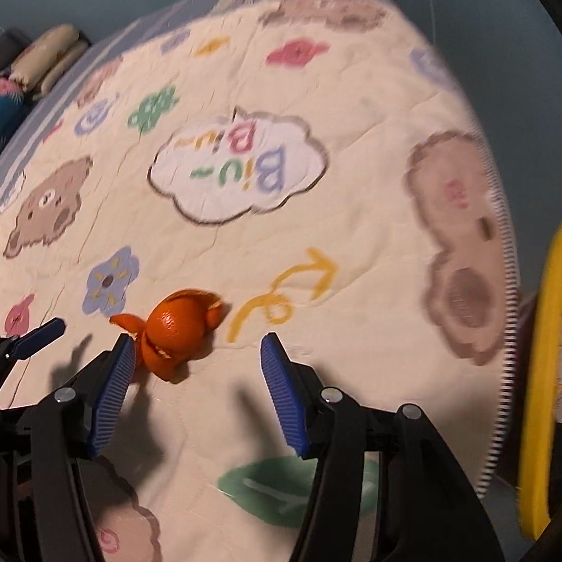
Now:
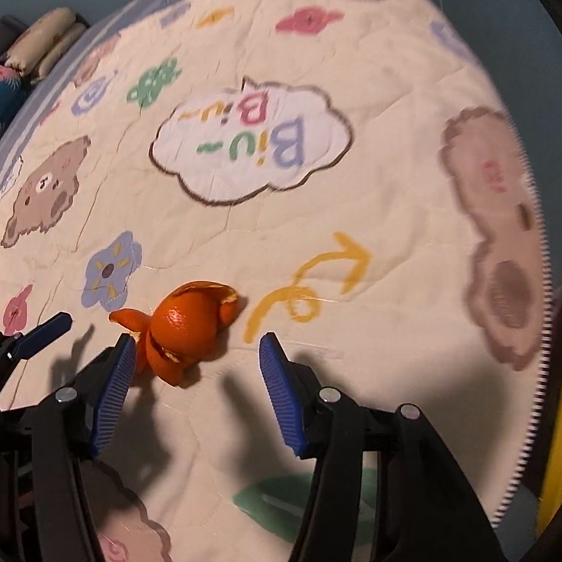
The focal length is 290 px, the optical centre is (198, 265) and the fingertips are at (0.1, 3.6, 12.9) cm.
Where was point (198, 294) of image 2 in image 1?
[188, 300]
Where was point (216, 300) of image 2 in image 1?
[204, 306]
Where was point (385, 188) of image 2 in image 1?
[353, 208]
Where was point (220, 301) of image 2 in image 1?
[207, 307]
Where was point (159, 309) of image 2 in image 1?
[154, 312]
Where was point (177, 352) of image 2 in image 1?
[169, 350]
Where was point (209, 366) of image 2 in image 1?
[197, 363]
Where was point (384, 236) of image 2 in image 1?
[350, 250]
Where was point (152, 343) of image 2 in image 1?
[147, 343]
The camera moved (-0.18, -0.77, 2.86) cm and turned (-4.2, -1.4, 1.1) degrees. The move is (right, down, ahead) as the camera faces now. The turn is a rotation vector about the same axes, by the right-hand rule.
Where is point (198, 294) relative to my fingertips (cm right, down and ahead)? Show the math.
In image 1: (188, 300)
Lens distortion: small
Without the rotation = (188, 300) rotated by (4.2, 1.4, -1.1) degrees = (196, 279)
Shift in y = 279 - 294 = -15 px
Pixels from centre = 279 - 265 = 14 px
Depth = (focal length * move down - pixels from centre * move ahead) / shift = (290 * (-0.77) - 14 * 2.86) / (-15) = (-223.3 - 40.04) / (-15) = -263.34 / (-15) = 17.6 cm
Right of the camera = (x - centre x) * depth / focal length = (198 - 198) * 17.6 / 290 = 0.0 cm
Down from the camera = (y - centre y) * depth / focal length = (294 - 265) * 17.6 / 290 = 1.8 cm
From the fingertips = (right, down, depth) - fingertips = (0.0, 1.8, 17.6) - (0.1, 3.6, 12.9) = (-0.1, -1.8, 4.7) cm
Would closing now pinch that exact spot? no
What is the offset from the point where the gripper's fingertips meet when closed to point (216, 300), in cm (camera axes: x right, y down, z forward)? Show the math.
In image 1: (204, 306)
Lens distortion: small
Without the rotation = (204, 306) rotated by (4.2, 1.4, -1.1) degrees = (212, 284)
Shift in y = 284 - 300 = -16 px
Pixels from centre = 284 - 265 = 19 px
Depth = (focal length * move down - pixels from centre * move ahead) / shift = (290 * (-0.77) - 19 * 2.86) / (-16) = (-223.3 - 54.34) / (-16) = -277.64 / (-16) = 17.4 cm
Right of the camera = (x - centre x) * depth / focal length = (216 - 198) * 17.4 / 290 = 1.1 cm
Down from the camera = (y - centre y) * depth / focal length = (300 - 265) * 17.4 / 290 = 2.1 cm
From the fingertips = (right, down, depth) - fingertips = (1.1, 2.1, 17.4) - (0.1, 3.6, 12.9) = (1.0, -1.5, 4.5) cm
Would closing now pinch that exact spot? no
